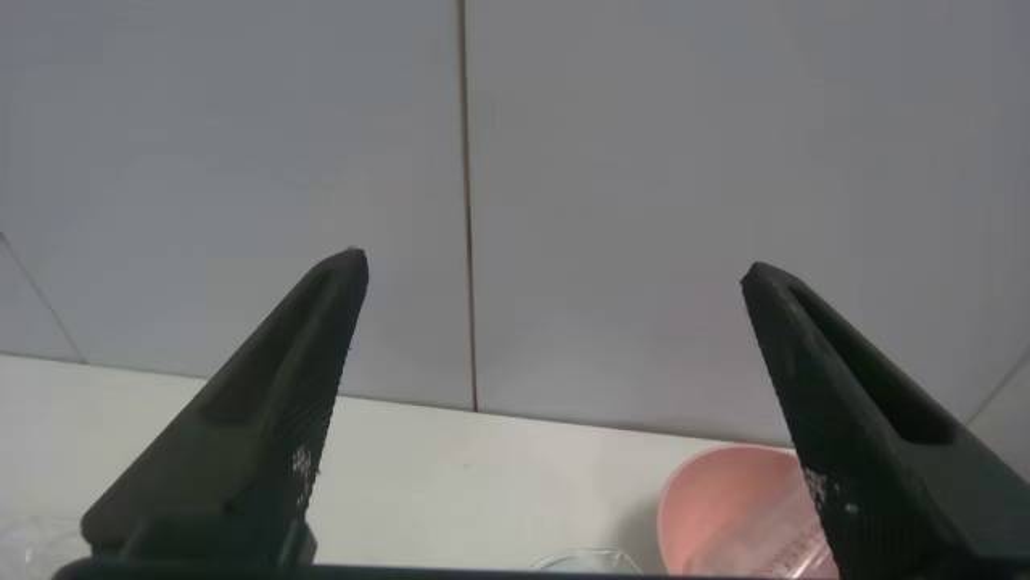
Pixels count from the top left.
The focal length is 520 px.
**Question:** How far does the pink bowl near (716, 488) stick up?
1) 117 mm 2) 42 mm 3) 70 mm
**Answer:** 3)

